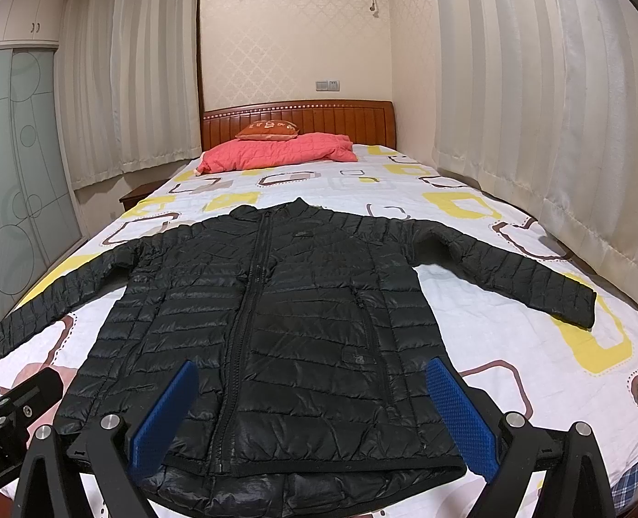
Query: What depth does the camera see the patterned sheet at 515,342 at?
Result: ~0.32 meters
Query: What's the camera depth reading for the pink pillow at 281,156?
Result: ~1.46 meters
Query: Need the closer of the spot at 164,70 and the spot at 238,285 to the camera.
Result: the spot at 238,285
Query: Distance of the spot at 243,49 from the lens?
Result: ~1.59 meters
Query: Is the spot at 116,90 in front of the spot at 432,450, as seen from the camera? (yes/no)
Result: no
